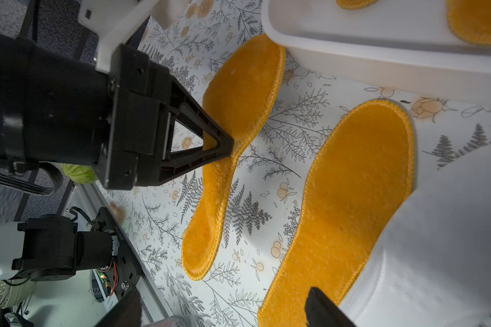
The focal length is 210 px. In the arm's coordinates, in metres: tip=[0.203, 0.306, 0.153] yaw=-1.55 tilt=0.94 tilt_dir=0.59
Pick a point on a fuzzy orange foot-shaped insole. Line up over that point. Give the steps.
Fuzzy orange foot-shaped insole: pixel (359, 181)
Spot straight below the gripper: (309, 272)
Gap right in the image: about 0.052 m
Gap up in the image: about 0.073 m
Image right, in the arm's axes = (cos(yaw), sin(yaw)) = (cos(-1.55), sin(-1.55)) = (0.021, -1.000)
Image up, in the arm's axes = (-sin(yaw), cos(yaw)) = (1.000, 0.021)
Move = gap right * image right + gap up * image up = 0.052 * (0.021, -1.000) + 0.073 * (1.000, 0.021) = (0.074, -0.050) m
Goal = tip + move = (0.203, 0.306) + (0.074, -0.050) = (0.277, 0.256) m
Length of the move = sqrt(0.074^2 + (-0.050)^2) = 0.089 m
Lined up before moving (within 0.02 m)? 0.089 >= 0.02, so no
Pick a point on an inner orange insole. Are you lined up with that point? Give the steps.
Inner orange insole: pixel (470, 4)
Spot straight below the gripper: (309, 272)
Gap right in the image: about 0.142 m
Gap up in the image: about 0.190 m
Image right, in the arm's axes = (cos(yaw), sin(yaw)) = (cos(-1.55), sin(-1.55)) = (0.021, -1.000)
Image up, in the arm's axes = (-sin(yaw), cos(yaw)) = (1.000, 0.021)
Move = gap right * image right + gap up * image up = 0.142 * (0.021, -1.000) + 0.190 * (1.000, 0.021) = (0.193, -0.138) m
Goal = tip + move = (0.203, 0.306) + (0.193, -0.138) = (0.396, 0.168) m
Length of the move = sqrt(0.193^2 + (-0.138)^2) = 0.237 m
Lined up (within 0.02 m)? 0.237 >= 0.02, so no
